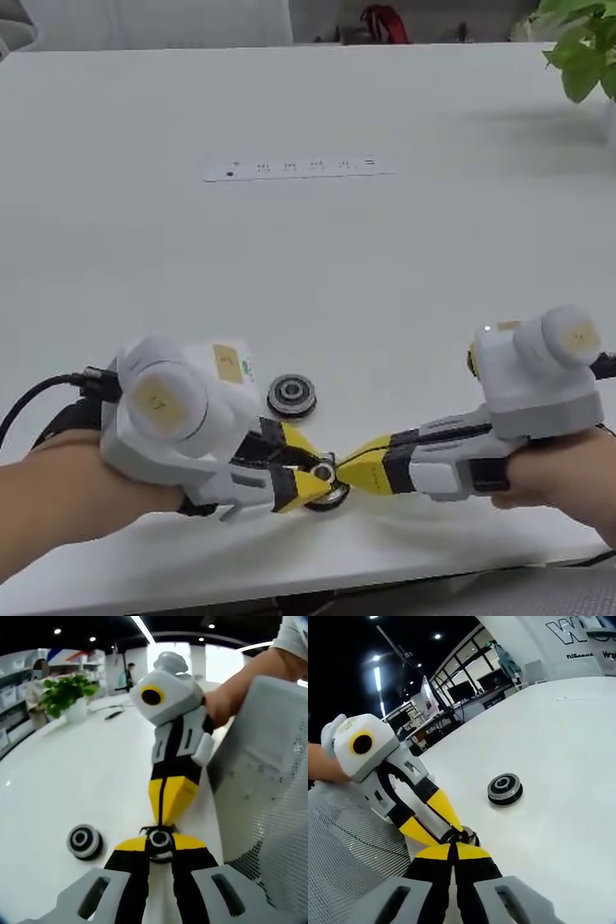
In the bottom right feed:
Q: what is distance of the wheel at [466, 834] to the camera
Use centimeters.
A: 13.1 cm
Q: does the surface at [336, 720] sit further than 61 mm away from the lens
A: yes
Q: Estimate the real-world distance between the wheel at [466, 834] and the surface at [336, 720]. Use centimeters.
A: 20.3 cm
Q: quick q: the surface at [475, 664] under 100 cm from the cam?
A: no
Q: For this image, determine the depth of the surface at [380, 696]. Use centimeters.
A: 329.3 cm
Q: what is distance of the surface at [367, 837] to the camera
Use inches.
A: 6.6 in
